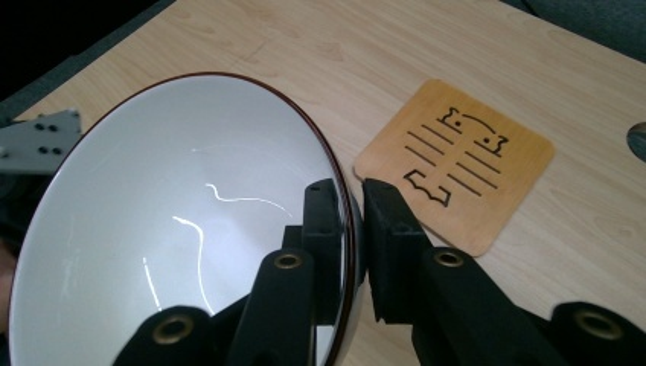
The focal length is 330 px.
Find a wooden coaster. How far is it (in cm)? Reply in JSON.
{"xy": [463, 160], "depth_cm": 31.0}
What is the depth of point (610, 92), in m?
0.332
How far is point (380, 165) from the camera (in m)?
0.317
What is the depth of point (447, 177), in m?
0.305
